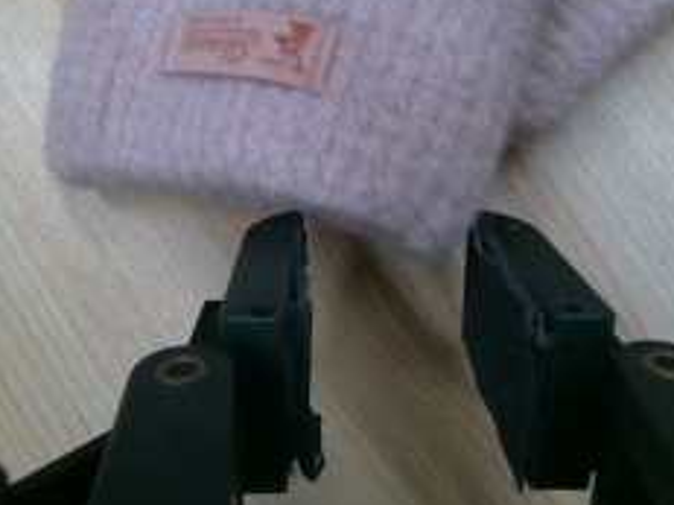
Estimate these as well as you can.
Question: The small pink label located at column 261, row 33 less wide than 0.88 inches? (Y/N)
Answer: Y

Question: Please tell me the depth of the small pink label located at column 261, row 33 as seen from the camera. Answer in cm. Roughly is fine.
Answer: 10

